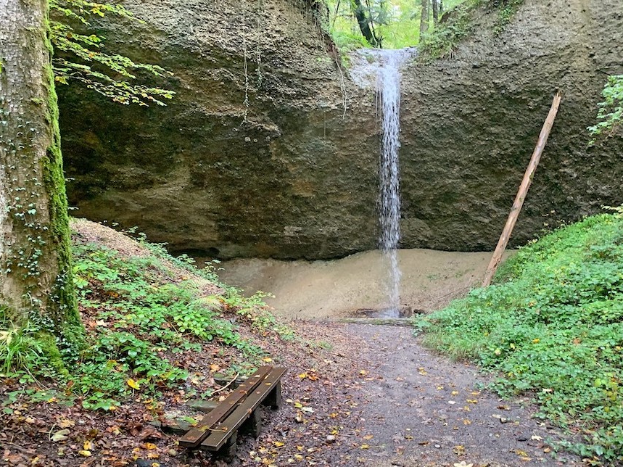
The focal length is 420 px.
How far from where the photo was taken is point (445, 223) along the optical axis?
12731 mm

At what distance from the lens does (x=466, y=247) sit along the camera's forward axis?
12769 millimetres

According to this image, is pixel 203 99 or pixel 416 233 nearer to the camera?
pixel 203 99

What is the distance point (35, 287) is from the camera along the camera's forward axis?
11.7 ft

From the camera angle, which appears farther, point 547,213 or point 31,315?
point 547,213

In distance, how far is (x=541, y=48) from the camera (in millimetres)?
10855

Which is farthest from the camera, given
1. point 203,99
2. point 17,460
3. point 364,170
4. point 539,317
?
point 364,170

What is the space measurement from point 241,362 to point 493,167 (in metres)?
9.94

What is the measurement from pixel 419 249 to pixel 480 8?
281 inches

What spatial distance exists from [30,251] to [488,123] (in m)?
11.2

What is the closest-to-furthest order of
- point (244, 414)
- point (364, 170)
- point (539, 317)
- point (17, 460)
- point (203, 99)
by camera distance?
point (17, 460), point (244, 414), point (539, 317), point (203, 99), point (364, 170)

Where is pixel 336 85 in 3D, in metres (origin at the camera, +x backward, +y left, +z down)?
(-11.16, -0.68, -3.96)

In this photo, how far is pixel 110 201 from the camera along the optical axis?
11.4 meters

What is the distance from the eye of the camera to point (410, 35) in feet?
62.1

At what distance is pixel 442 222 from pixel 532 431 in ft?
31.2

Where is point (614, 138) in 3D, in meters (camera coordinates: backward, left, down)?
(-10.95, -8.05, -2.51)

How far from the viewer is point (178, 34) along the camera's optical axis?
9.41m

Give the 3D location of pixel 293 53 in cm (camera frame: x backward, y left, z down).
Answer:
(-1054, 45, -456)

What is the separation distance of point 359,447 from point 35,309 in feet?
9.81

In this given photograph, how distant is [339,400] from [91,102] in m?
9.11

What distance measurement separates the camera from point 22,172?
3.56 metres

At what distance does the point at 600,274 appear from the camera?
6.04m
